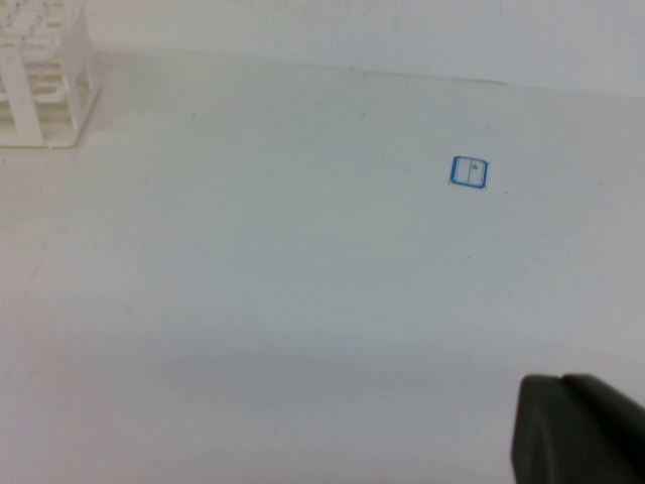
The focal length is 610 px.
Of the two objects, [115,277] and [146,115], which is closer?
[115,277]

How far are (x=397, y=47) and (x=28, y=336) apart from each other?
1.349 feet

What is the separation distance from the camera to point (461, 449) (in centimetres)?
28.4

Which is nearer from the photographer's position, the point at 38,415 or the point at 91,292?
the point at 38,415

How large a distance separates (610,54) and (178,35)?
39.6 centimetres

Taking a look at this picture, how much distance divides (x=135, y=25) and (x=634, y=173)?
44.7 centimetres

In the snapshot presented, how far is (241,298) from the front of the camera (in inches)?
13.45

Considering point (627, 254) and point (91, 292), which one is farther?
point (627, 254)

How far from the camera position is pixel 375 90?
1.799 ft

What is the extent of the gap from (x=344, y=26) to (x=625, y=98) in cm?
27.0

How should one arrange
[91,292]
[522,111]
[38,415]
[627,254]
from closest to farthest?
[38,415] → [91,292] → [627,254] → [522,111]

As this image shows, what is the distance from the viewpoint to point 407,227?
40.5cm

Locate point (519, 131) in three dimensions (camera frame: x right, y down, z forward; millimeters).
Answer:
(172, -99, 514)

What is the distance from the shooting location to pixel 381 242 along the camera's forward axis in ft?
1.28

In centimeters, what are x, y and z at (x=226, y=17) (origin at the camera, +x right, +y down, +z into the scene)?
(-8.0, -21.1, 55.7)

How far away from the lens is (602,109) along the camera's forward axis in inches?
21.81

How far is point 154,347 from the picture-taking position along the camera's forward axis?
1.019 ft

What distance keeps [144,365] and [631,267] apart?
1.000 feet

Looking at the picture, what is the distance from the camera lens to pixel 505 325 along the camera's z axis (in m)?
0.35

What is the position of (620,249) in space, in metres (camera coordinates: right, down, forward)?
(0.202, 0.000, 0.406)

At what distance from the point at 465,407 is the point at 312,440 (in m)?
0.08

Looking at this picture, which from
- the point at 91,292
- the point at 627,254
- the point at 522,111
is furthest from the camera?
the point at 522,111

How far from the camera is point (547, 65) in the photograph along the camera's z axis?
1.867ft
